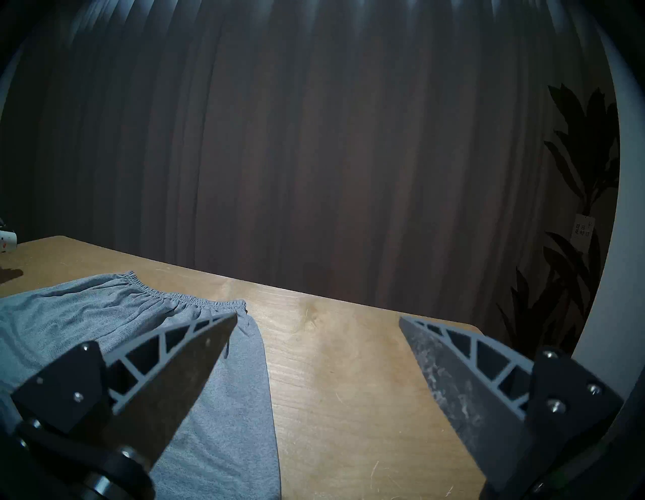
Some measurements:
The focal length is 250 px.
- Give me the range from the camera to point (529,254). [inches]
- About 38.0 in from the camera.
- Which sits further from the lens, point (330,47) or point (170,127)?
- Point (170,127), by depth.
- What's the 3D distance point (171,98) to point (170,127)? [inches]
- Around 6.0 in, point to point.
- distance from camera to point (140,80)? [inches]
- Somewhere near 44.0 in.
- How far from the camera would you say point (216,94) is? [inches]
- About 43.3 in.
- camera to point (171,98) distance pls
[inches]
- The depth is 43.7 in.
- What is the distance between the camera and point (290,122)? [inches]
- I'd estimate 42.5 in.
